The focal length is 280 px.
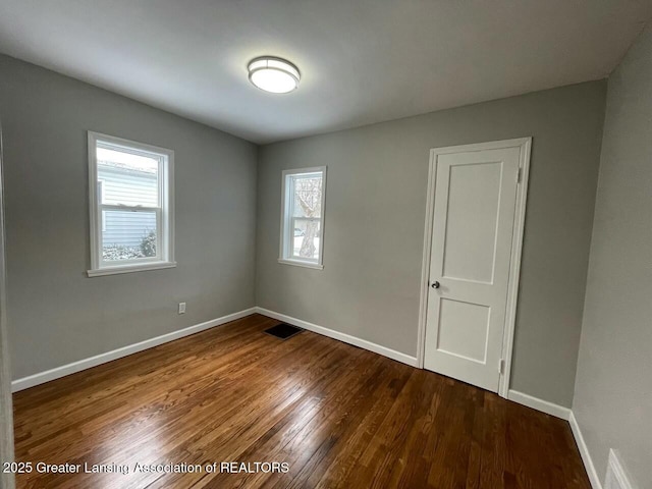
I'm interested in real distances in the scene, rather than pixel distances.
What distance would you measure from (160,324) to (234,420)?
1.60 meters

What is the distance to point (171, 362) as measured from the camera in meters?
2.69

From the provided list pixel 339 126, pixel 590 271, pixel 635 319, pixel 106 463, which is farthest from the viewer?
pixel 339 126

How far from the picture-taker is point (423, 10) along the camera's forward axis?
1.47 meters

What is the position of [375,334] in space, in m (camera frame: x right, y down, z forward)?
(0.54, 0.98, 3.04)

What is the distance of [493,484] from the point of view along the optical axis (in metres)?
1.57

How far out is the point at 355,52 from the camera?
181 centimetres

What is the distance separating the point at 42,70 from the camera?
214 centimetres

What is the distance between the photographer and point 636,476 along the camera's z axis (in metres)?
1.23

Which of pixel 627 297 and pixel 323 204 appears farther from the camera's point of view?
pixel 323 204

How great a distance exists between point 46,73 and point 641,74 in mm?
3915

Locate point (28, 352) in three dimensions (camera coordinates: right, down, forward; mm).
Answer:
(-2338, 851, 2199)

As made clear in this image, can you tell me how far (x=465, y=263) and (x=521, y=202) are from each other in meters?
0.65

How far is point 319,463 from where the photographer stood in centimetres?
166

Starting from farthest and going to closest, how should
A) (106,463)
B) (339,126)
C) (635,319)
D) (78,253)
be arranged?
(339,126) > (78,253) > (106,463) > (635,319)

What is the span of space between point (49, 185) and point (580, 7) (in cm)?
363

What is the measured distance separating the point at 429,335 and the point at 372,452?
4.12 feet

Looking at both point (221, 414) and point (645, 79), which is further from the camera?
point (221, 414)

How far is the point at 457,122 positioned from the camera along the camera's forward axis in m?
2.48

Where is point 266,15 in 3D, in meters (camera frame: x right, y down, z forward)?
(-0.33, -1.26, 1.54)

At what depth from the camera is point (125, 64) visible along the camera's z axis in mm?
2061

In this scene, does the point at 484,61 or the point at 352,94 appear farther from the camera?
the point at 352,94

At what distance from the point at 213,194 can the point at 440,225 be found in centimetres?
262
